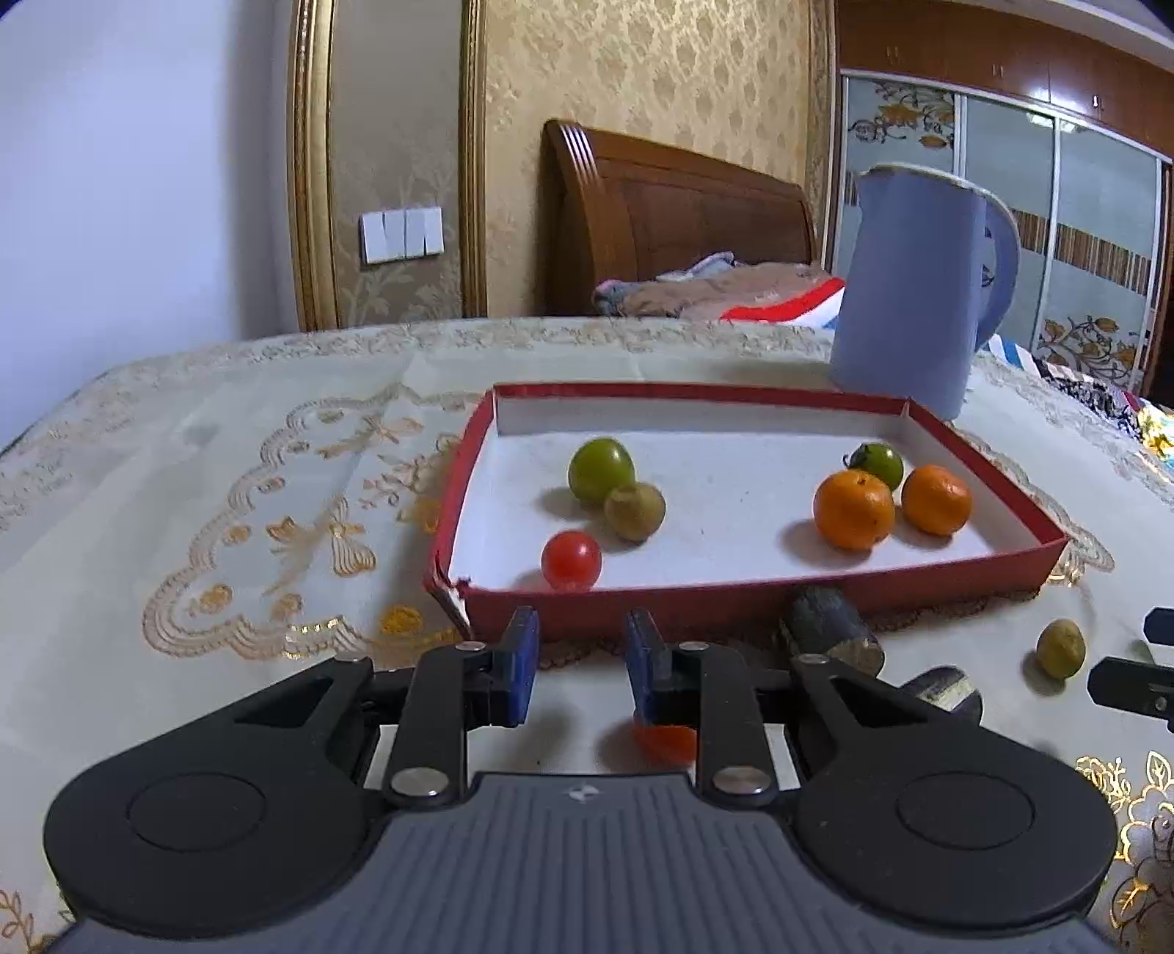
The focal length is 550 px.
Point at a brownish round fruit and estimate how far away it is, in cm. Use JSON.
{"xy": [633, 508], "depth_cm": 25.0}
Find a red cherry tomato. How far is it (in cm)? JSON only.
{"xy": [572, 561], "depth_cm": 21.8}
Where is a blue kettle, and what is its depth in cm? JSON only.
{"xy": [910, 326], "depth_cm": 41.0}
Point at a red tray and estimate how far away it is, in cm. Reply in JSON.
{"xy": [739, 461], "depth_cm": 33.1}
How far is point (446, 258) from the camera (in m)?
0.974
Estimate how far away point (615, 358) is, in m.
0.511
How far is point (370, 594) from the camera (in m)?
0.223
